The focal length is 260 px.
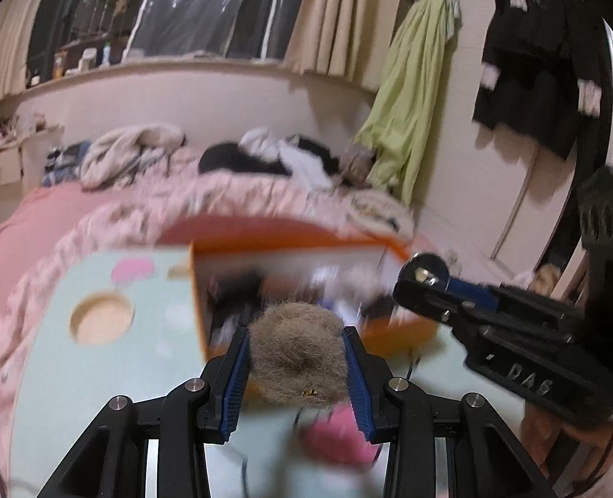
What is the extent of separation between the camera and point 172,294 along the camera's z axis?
246 millimetres

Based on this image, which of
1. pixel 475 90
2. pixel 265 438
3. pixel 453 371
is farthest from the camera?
pixel 475 90

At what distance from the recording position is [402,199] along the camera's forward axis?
1.06 metres

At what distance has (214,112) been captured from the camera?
1.16 m

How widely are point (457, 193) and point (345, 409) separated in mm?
1009

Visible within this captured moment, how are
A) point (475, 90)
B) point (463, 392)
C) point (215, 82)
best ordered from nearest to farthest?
1. point (463, 392)
2. point (475, 90)
3. point (215, 82)

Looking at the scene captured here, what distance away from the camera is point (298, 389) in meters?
0.10

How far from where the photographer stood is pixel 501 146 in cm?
70.4

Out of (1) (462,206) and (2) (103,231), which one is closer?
(2) (103,231)

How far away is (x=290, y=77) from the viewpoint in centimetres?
119.2

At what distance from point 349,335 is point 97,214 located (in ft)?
2.07

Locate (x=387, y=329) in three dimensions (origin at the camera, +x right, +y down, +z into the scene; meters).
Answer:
(0.061, 0.059, 0.185)

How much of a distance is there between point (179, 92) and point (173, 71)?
0.12m

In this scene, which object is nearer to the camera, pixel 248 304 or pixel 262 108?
pixel 248 304

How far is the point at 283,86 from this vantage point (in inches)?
47.50

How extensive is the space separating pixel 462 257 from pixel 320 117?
1.03 meters

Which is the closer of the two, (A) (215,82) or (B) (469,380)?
(B) (469,380)

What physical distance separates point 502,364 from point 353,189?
1.27m

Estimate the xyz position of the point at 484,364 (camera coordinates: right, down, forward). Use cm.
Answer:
(8.1, 5.0, 9.1)

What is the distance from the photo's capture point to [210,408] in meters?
0.06

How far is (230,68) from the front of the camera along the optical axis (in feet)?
3.53

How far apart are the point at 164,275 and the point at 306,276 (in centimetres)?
16.1

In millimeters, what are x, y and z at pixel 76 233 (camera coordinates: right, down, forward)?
(-512, -46, 427)
